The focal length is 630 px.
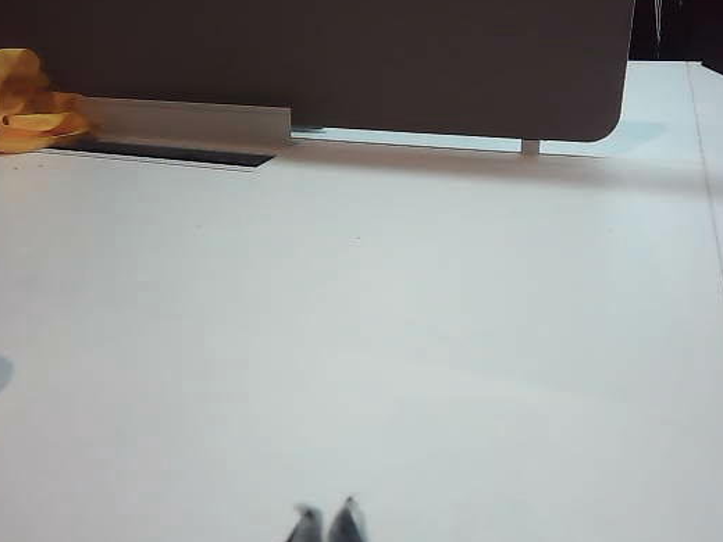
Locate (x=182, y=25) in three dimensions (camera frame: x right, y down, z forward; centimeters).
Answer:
(-24.5, -33.7, 88.3)

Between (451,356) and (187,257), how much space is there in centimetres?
27.8

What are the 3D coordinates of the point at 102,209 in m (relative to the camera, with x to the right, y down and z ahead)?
(-0.279, -0.067, 0.698)

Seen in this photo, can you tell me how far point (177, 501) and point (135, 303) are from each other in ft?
0.725

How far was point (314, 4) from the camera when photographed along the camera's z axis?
0.796 m

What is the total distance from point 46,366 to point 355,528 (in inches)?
10.01

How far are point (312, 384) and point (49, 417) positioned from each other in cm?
15.4

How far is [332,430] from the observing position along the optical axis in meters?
0.356

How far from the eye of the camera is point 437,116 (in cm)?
80.4

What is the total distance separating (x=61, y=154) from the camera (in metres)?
0.897

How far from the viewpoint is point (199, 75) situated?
91.2 centimetres

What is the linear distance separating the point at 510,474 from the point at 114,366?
26.5 cm

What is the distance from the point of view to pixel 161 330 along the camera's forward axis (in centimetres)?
46.4

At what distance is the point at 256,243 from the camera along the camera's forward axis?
590mm

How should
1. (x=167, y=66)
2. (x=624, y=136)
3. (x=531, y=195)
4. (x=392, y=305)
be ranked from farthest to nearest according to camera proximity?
(x=167, y=66) > (x=624, y=136) > (x=531, y=195) > (x=392, y=305)

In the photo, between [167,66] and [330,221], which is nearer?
[330,221]

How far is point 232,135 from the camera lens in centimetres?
89.3

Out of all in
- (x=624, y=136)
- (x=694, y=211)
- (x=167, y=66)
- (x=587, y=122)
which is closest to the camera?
(x=694, y=211)

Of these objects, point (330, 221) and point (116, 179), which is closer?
point (330, 221)

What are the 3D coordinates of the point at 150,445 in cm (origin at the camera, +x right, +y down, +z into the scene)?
(-11.6, 9.6, 35.6)

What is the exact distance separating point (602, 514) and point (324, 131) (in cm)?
73.8

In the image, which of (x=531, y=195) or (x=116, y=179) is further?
(x=116, y=179)

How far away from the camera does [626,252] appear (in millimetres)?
530
